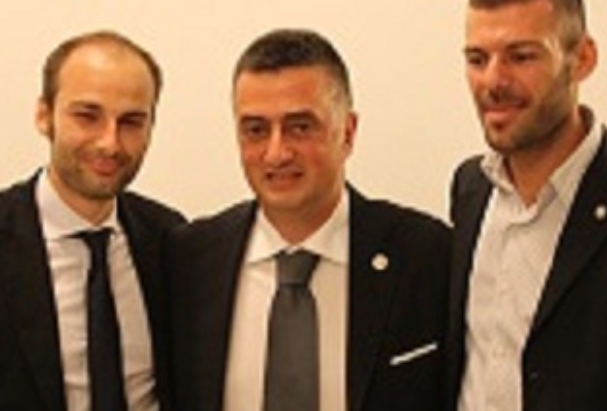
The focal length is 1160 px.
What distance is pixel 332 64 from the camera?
6.92 ft

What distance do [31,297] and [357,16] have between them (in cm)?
110

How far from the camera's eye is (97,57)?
83.4 inches

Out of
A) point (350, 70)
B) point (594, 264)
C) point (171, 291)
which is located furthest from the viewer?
point (350, 70)

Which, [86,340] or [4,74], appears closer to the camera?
[86,340]

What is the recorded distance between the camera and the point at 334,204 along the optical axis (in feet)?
7.09

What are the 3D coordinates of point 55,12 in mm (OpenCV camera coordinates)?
(-609, -473, 2845)

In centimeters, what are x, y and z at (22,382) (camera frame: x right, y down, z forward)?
(-50, 32, 205)

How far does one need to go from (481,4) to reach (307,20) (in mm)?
839

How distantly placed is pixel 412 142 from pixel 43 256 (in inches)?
39.4

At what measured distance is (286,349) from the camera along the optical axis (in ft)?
6.81

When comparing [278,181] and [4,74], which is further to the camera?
[4,74]

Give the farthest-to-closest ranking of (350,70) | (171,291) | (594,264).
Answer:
(350,70) > (171,291) > (594,264)

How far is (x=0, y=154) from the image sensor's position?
288 cm

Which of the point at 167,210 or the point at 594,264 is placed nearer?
the point at 594,264

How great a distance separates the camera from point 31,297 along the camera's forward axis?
209 cm

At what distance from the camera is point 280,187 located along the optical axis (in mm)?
2063

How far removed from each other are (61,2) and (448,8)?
0.94m

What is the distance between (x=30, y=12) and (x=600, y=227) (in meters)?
1.58

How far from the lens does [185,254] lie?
226 centimetres

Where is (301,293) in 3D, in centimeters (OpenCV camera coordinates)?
(0, 16, 210)

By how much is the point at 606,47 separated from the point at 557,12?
31.3 inches

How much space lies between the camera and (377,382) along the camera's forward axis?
2.07 meters
